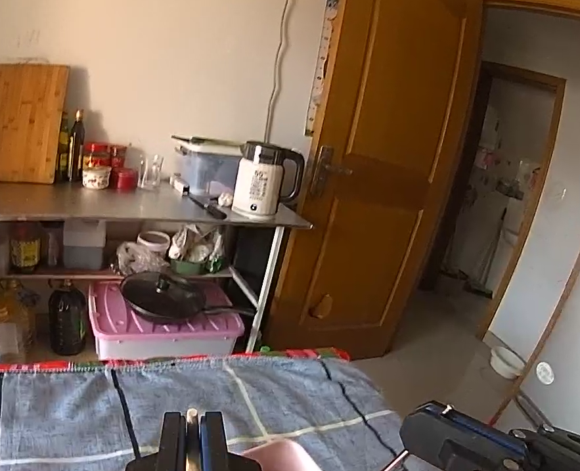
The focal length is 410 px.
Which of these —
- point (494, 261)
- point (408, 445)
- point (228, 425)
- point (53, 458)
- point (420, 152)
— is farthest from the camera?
point (494, 261)

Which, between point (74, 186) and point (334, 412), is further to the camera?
point (74, 186)

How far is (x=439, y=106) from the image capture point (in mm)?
1629

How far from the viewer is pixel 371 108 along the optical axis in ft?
4.803

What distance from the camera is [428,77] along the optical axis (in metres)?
1.546

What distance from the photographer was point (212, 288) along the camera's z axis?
5.110 feet

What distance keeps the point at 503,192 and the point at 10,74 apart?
3926mm

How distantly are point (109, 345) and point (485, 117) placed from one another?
336.9cm

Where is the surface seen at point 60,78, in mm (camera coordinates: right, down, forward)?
(-745, -593, 1177)

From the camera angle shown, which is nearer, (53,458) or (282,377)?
(53,458)

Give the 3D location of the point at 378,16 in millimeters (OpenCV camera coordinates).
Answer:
(372, -830, 1340)

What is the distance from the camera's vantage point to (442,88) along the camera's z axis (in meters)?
1.600

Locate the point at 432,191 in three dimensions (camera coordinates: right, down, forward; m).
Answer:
(0.664, -0.223, 1.794)

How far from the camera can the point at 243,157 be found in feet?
4.195

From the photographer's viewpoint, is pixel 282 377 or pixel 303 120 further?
pixel 303 120

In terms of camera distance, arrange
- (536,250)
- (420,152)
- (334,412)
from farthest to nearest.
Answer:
(536,250) > (420,152) > (334,412)

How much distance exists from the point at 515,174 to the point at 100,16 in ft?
12.208

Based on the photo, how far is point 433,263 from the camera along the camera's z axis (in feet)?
10.902

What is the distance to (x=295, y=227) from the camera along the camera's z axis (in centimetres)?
135.0

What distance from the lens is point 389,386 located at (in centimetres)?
186.9

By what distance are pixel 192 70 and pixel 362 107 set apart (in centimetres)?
64.4

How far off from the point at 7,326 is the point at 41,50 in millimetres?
1027

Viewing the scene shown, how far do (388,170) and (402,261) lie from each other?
0.477m
